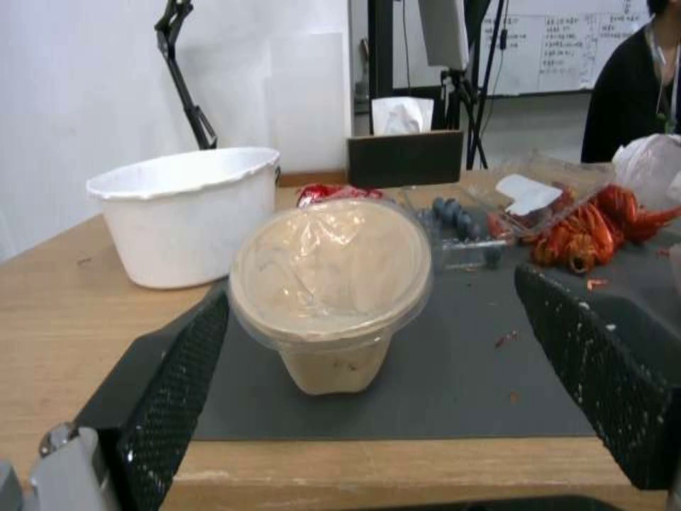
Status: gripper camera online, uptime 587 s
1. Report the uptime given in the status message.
The uptime is 587 s.
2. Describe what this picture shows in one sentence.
Two black gripper fingers frame a film-sealed cup of something beige on a dark mat, with a white tub, a clear container and red crayfish on the wooden table around it.
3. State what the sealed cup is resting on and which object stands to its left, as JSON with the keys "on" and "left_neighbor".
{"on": "dark grey mat", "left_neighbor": "white tub"}
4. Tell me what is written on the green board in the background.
The board is white, not green, and its writing is too blurry to read.
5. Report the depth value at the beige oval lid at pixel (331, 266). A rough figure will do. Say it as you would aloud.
thirty-two centimetres
